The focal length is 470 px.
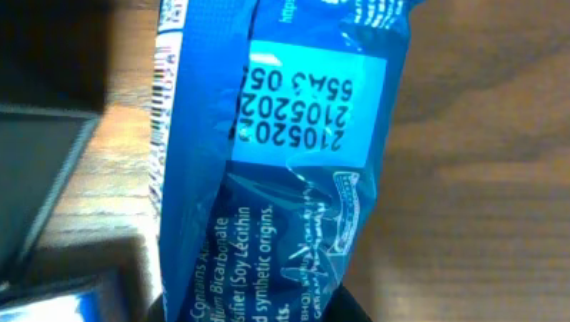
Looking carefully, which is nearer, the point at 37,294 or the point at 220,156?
the point at 220,156

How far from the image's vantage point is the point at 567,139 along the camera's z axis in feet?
0.41

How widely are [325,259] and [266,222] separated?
1.1 cm

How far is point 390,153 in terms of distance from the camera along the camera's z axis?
0.13 m

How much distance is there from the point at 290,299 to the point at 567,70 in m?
0.10

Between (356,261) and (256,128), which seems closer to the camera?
(256,128)

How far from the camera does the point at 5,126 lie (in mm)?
94

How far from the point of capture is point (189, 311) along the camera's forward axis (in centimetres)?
6.9

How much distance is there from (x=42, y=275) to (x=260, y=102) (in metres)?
0.11

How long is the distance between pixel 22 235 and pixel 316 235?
0.10 m

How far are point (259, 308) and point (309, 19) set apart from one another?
0.04 m

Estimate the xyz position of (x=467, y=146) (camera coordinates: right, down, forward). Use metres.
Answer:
(0.048, -0.004, 0.127)

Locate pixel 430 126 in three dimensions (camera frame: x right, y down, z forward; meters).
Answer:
(0.039, -0.009, 0.127)

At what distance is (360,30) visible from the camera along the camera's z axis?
65 mm

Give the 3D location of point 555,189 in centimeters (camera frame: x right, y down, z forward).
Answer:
(7.0, 0.7, 12.7)

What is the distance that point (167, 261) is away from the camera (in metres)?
0.07

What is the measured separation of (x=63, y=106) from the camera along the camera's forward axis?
0.373 ft

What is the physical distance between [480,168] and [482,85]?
0.02 metres

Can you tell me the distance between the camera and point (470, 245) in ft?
0.42

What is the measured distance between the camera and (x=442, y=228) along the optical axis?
0.424 feet
